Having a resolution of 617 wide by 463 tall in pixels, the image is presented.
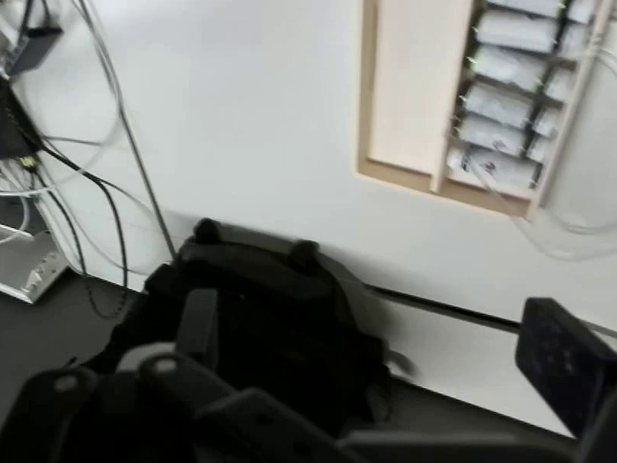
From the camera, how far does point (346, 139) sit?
0.60 meters

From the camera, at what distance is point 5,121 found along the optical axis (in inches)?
34.72

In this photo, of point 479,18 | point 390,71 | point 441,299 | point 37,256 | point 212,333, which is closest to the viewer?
point 212,333

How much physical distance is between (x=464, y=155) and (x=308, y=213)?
229 mm

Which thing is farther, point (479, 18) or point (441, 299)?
point (441, 299)

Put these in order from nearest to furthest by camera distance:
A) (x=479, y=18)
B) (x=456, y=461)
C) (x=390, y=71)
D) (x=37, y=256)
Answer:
(x=456, y=461)
(x=479, y=18)
(x=390, y=71)
(x=37, y=256)

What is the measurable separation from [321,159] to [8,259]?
2.787 ft

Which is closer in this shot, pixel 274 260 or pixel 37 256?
pixel 274 260

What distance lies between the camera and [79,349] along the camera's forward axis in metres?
0.99

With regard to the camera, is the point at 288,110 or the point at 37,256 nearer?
the point at 288,110

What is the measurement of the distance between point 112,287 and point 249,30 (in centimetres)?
68.7

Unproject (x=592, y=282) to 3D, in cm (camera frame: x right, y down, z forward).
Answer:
(27.3, 5.0, 56.6)

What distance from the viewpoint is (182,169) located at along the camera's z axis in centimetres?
77.2

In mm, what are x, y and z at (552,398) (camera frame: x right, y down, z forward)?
(61, 42, 145)

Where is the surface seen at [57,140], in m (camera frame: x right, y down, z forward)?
(-0.402, -0.146, 0.880)

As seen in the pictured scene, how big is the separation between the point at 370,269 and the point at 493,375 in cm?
20.1

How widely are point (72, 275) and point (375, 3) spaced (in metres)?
0.90

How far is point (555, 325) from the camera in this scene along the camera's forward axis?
14.5 cm

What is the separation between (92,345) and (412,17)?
2.613 ft

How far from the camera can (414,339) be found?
29.29 inches

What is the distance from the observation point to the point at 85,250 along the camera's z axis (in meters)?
1.06

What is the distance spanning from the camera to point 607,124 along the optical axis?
470mm

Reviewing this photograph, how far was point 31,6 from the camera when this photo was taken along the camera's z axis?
715 mm
